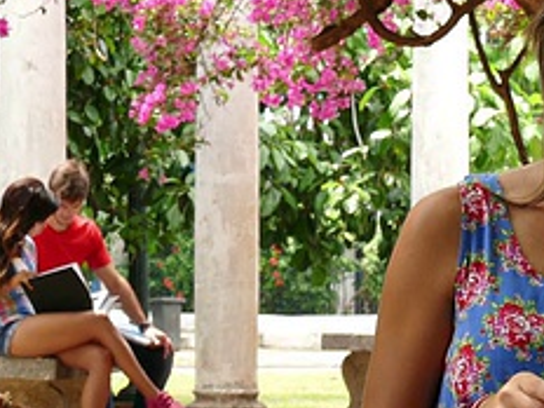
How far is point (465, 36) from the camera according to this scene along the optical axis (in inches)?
939

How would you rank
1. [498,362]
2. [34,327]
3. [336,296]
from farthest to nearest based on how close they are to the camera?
[336,296]
[34,327]
[498,362]

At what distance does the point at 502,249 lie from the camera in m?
3.86

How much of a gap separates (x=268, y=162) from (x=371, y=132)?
136cm

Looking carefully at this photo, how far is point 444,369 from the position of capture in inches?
154

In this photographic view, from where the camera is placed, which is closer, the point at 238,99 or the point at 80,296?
the point at 80,296

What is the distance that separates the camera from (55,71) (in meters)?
21.4

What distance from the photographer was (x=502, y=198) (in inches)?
154

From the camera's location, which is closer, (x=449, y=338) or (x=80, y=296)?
(x=449, y=338)

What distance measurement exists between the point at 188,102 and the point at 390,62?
1177cm

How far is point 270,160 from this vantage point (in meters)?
32.6

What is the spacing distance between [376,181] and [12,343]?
49.2 feet

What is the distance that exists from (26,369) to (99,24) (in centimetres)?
854

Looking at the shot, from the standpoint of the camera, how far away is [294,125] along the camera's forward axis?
3376cm

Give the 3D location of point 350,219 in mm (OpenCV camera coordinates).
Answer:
(723, 140, 32308)

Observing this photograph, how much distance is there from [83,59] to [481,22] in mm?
8481

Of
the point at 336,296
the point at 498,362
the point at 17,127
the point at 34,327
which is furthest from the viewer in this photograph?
the point at 336,296

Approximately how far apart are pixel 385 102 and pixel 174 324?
46.7 ft

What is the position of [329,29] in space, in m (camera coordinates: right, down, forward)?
(0.25, -0.76, 15.33)

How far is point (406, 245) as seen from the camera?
3884mm

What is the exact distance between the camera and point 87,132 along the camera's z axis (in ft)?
94.3

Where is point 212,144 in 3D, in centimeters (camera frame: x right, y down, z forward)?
(-40, -40, 2366)

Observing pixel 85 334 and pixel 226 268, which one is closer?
pixel 85 334
